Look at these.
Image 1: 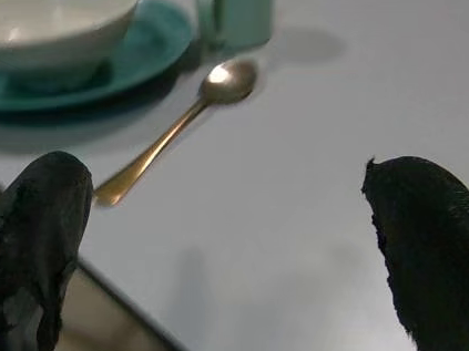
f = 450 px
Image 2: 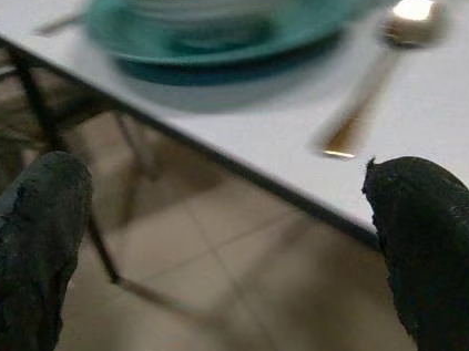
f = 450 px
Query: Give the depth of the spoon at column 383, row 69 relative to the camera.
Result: 32.1 centimetres
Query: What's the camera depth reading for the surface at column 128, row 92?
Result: 33.9 centimetres
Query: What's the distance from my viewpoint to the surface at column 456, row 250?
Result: 7.3 centimetres
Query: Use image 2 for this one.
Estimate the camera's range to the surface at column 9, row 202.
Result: 7.1 centimetres
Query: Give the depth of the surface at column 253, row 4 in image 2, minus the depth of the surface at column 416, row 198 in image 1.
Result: 22.4 centimetres
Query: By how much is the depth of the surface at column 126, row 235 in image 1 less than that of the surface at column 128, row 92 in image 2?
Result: 6.9 centimetres
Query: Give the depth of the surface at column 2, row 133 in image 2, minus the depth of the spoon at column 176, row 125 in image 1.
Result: 55.9 centimetres
